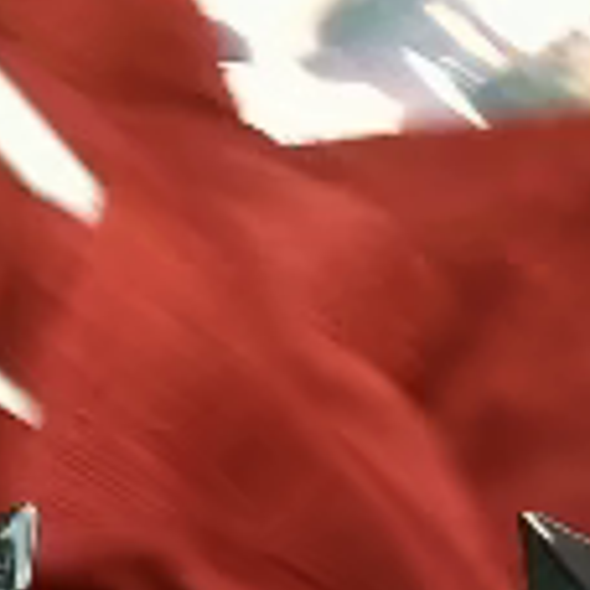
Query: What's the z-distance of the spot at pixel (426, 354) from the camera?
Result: Approx. 44.2 centimetres
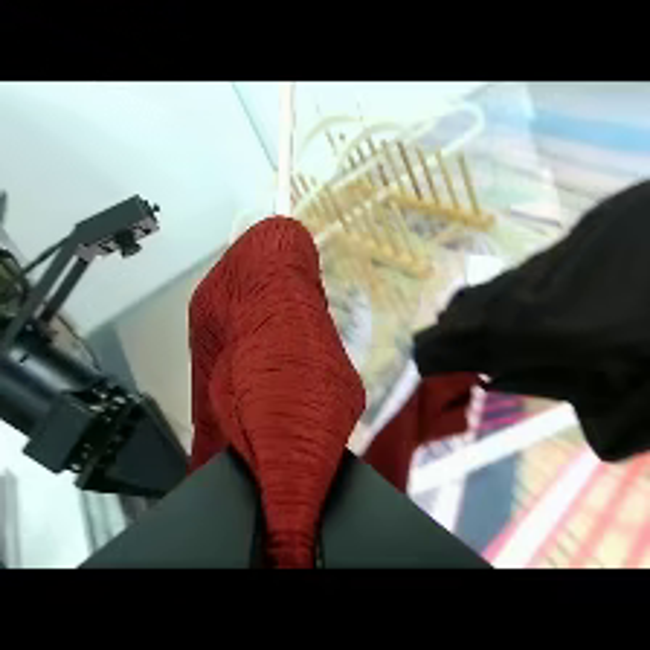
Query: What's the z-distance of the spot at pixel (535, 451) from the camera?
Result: Approx. 55.7 centimetres
